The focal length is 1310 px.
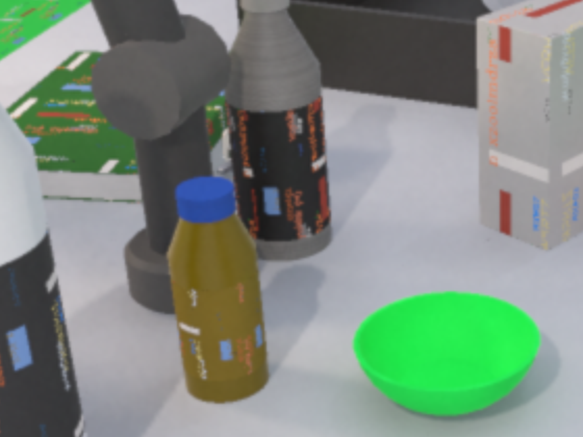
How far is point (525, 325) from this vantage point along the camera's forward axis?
0.735 metres

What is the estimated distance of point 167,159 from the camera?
80.7cm

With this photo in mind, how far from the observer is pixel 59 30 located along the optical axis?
1359 millimetres

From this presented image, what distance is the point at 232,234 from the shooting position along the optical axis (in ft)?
2.348

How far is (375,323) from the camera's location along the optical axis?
2.470 ft

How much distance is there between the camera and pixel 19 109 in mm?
1109

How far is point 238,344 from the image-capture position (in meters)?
0.735

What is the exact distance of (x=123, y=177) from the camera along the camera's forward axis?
986mm
